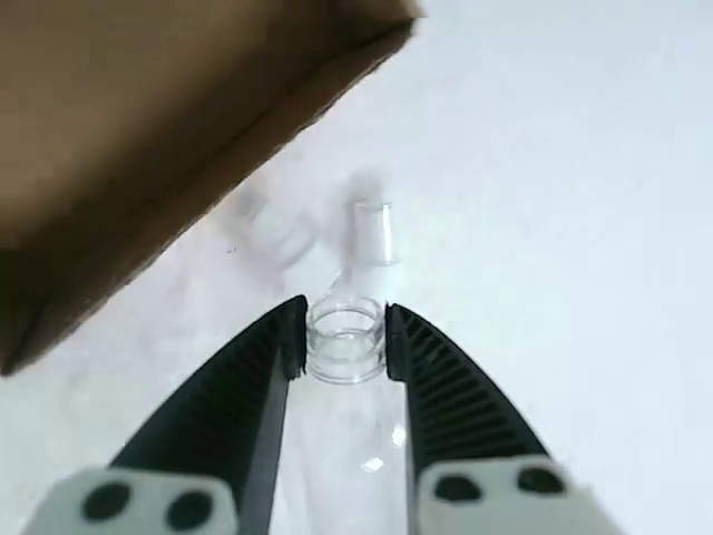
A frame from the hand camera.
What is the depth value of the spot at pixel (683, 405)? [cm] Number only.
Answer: 32.2
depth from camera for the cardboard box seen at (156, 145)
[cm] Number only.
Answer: 17.6
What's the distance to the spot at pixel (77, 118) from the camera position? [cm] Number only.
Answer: 16.6
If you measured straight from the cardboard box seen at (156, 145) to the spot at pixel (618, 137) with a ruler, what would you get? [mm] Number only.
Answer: 221
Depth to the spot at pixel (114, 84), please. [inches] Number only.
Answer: 6.6
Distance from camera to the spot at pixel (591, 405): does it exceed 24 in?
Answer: No.
